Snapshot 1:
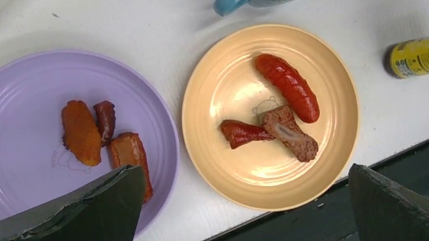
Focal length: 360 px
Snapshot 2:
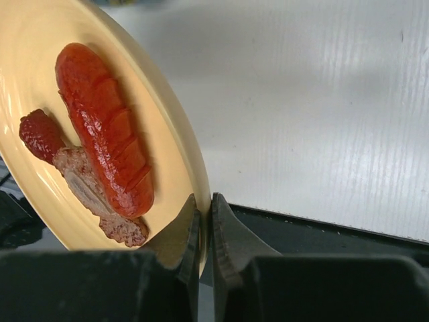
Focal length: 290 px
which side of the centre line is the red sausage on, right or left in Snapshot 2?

Left

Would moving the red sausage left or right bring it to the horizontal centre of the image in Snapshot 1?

Left

